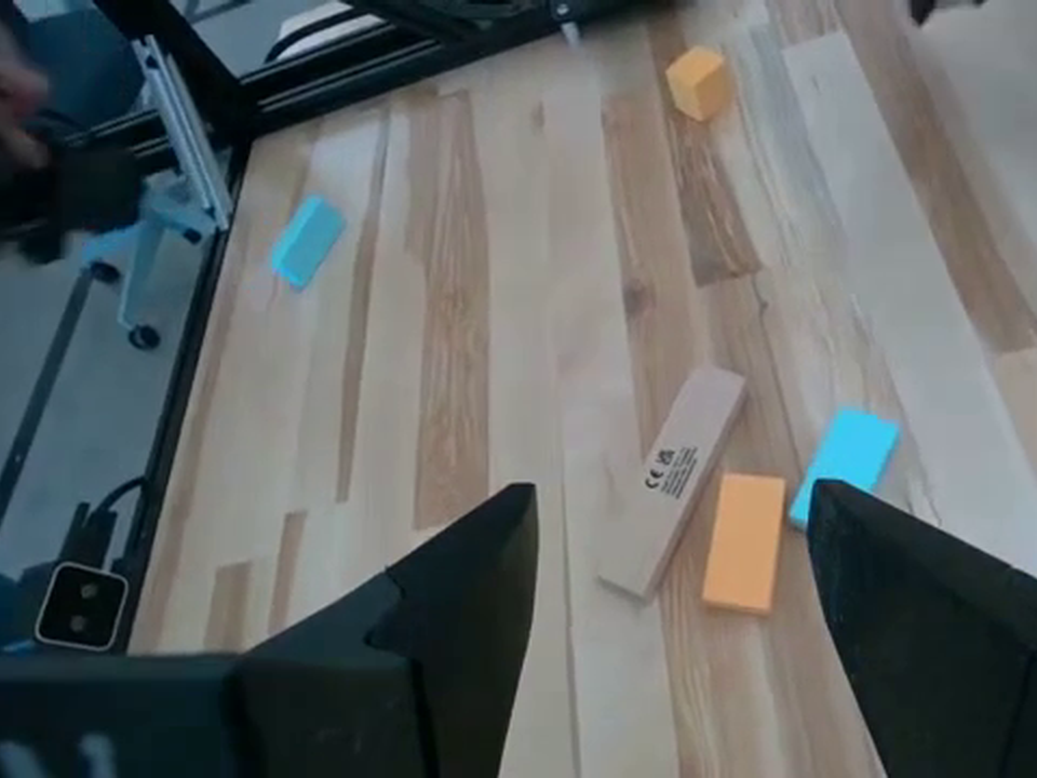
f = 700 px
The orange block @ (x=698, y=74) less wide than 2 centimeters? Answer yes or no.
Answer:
no
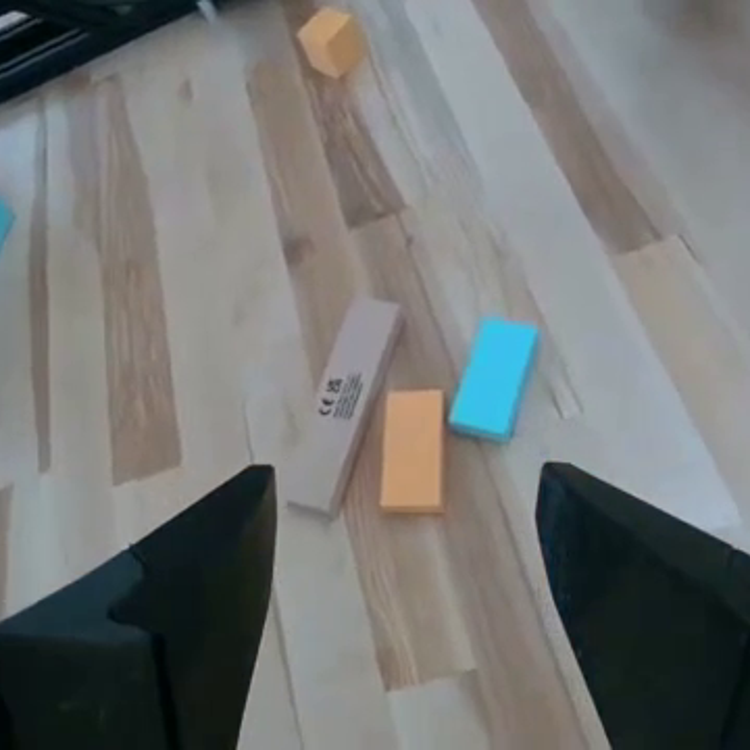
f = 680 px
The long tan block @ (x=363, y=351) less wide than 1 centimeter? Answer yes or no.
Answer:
no
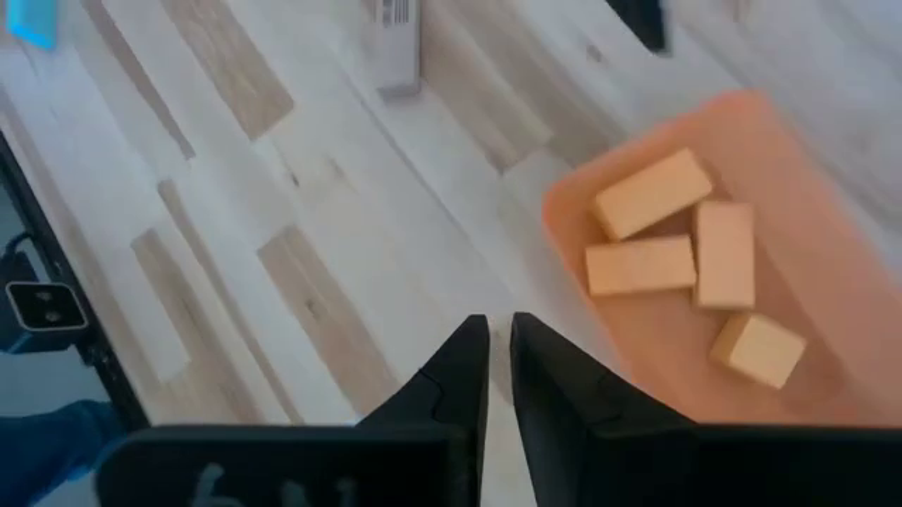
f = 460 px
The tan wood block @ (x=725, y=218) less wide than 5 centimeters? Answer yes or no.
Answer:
yes
